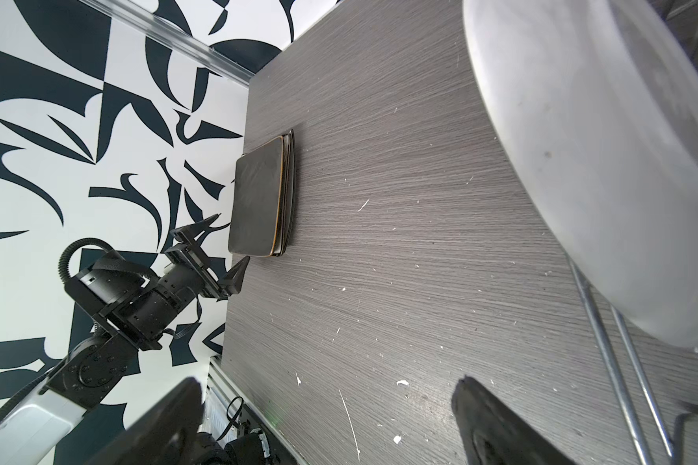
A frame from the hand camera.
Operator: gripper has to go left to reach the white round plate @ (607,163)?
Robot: No
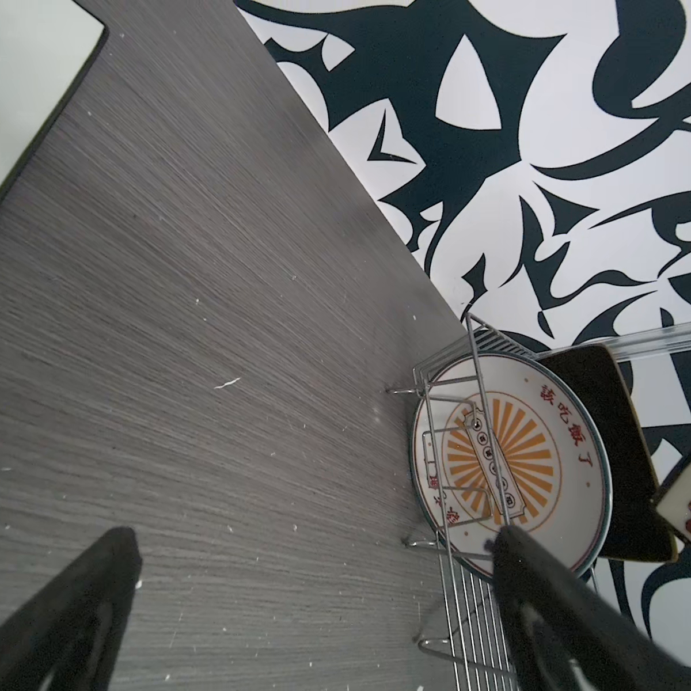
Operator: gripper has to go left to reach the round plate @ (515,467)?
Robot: No
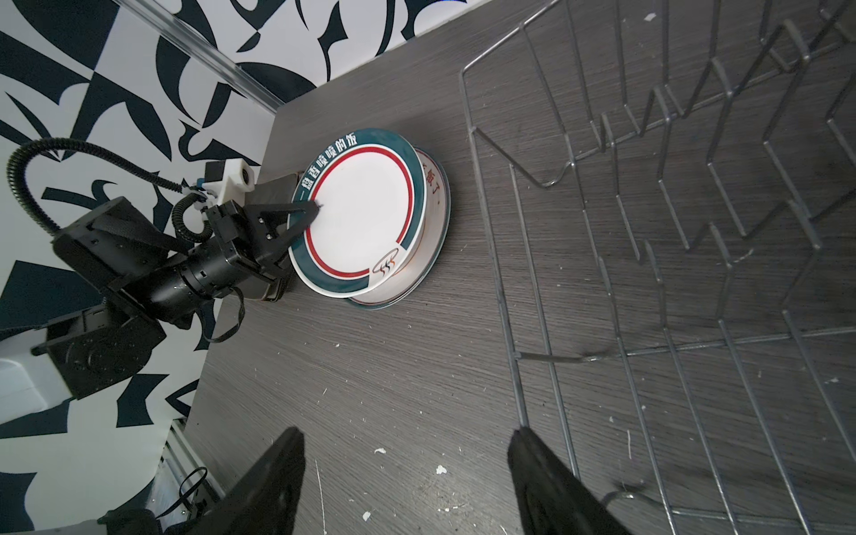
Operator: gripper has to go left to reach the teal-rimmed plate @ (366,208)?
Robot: Yes
